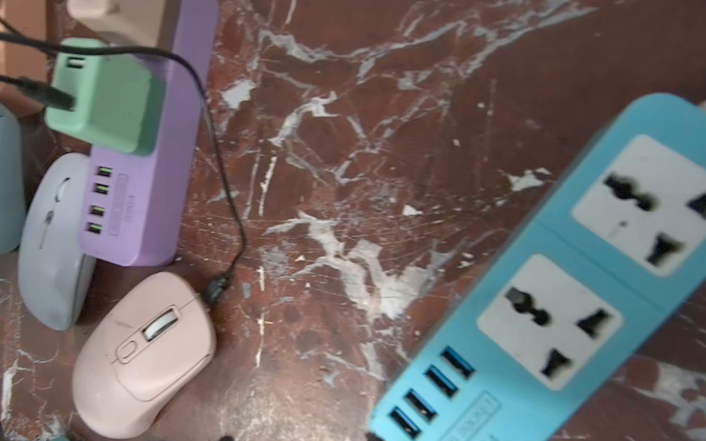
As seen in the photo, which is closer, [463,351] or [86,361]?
[463,351]

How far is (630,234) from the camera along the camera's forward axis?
15.0 cm

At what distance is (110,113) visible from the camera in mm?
170

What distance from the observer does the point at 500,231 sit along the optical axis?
0.188 metres

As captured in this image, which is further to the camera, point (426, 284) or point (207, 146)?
point (207, 146)

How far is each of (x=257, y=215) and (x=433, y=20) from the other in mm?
130

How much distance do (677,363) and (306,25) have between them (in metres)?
0.220

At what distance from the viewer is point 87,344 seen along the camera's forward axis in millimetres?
206

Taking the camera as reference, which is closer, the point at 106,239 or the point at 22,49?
the point at 106,239

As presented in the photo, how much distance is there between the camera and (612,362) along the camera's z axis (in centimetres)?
14.8

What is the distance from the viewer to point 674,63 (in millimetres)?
178

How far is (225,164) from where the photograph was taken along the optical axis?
0.225m

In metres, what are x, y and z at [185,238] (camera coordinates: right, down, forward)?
(-0.104, 0.010, 0.229)

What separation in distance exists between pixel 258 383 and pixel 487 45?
197mm

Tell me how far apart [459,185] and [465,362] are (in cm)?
7.5

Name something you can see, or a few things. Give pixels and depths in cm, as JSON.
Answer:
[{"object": "small plug", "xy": [213, 291], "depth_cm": 21.5}, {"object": "blue power strip", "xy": [567, 301], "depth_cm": 15.3}]

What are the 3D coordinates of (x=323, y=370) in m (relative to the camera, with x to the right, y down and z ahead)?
(-0.017, 0.073, 0.202)

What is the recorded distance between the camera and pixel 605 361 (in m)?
0.148
